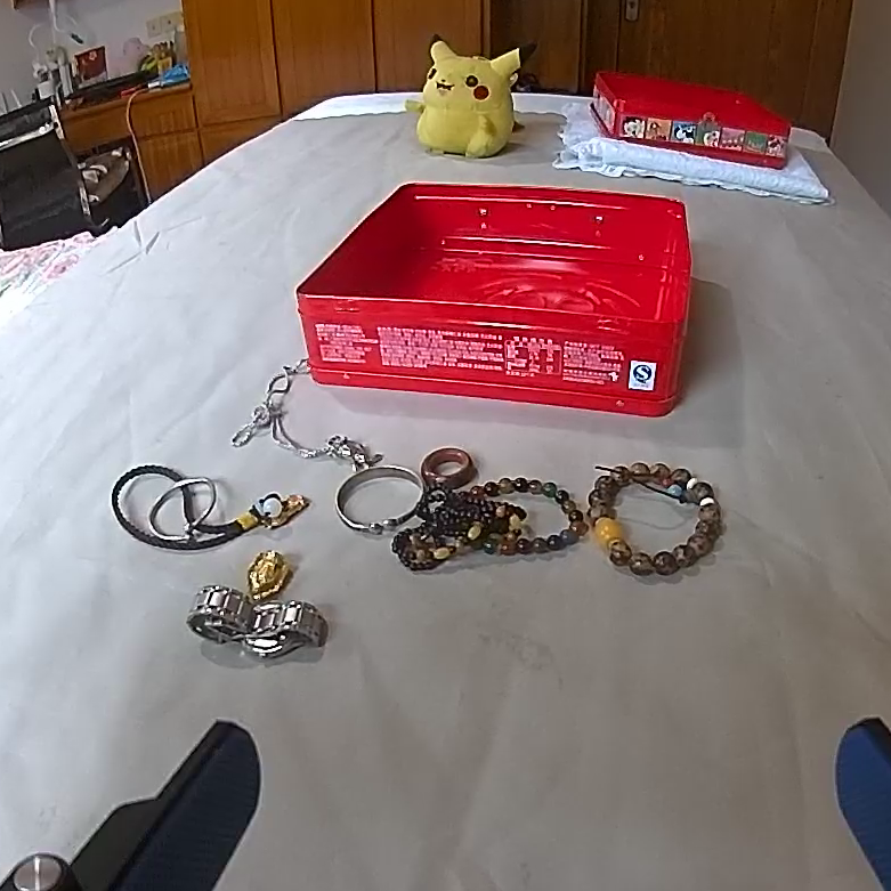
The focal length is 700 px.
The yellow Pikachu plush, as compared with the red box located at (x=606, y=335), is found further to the left in the image.
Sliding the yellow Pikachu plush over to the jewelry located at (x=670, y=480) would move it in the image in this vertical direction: down.
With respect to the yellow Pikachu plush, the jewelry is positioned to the right in the frame.
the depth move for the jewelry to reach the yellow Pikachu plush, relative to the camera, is farther
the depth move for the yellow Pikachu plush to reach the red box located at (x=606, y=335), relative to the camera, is closer
